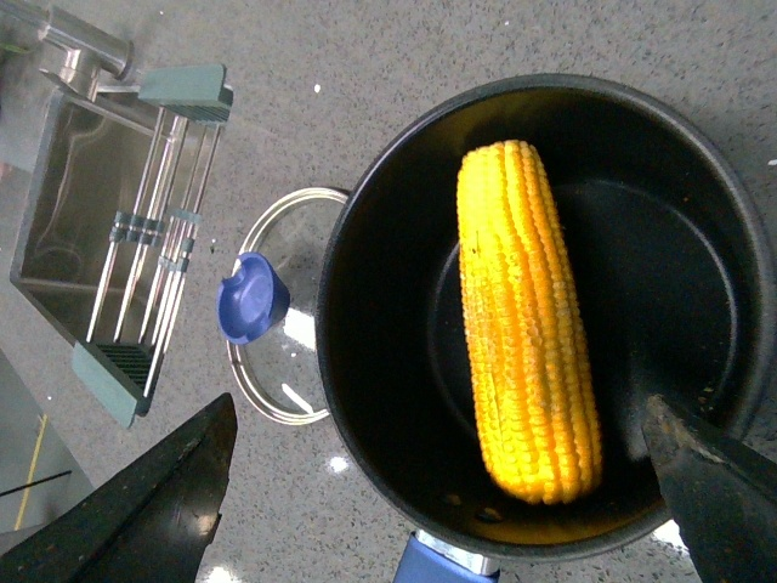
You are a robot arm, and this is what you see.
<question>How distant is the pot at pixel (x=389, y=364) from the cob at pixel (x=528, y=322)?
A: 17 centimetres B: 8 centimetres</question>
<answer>B: 8 centimetres</answer>
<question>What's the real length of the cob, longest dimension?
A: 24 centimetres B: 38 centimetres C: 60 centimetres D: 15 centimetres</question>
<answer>D: 15 centimetres</answer>
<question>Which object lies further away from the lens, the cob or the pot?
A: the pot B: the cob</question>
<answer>A: the pot</answer>
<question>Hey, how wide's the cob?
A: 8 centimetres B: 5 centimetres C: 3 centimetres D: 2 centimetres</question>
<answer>B: 5 centimetres</answer>
